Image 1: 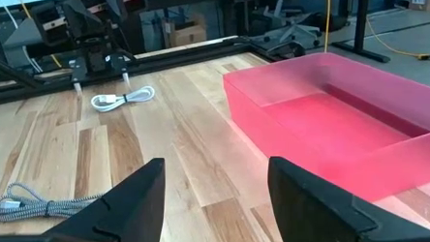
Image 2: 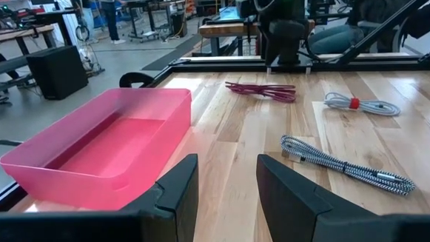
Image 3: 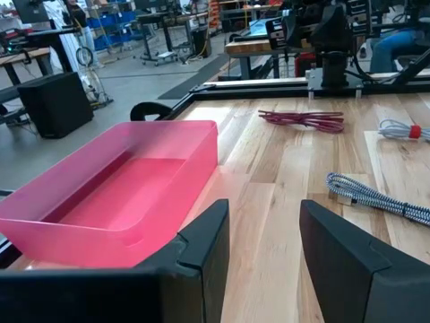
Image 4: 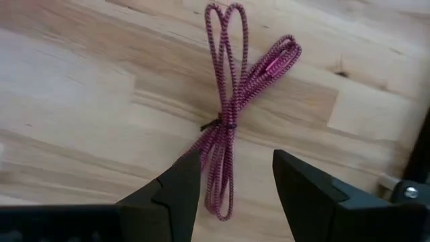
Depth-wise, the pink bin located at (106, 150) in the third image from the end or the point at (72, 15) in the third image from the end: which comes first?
The pink bin located at (106, 150) in the third image from the end.

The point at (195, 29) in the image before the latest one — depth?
Around 480.7 cm.

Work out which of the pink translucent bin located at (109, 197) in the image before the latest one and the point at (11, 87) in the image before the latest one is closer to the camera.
The pink translucent bin located at (109, 197) in the image before the latest one.

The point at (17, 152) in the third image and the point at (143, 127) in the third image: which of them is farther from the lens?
The point at (17, 152) in the third image.

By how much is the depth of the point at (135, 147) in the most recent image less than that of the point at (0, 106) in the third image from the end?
278.2 cm.

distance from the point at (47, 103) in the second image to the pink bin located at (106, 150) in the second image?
Around 315.4 cm.

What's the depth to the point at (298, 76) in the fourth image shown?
Around 18.8 cm.

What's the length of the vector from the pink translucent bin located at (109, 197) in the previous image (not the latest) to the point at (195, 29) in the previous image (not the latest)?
Around 490.9 cm.

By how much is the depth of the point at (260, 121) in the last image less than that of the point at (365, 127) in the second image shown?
21.3 cm.

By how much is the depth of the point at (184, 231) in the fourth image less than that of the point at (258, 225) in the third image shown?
24.3 cm.

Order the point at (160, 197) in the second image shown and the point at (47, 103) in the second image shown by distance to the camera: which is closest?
The point at (160, 197) in the second image shown.

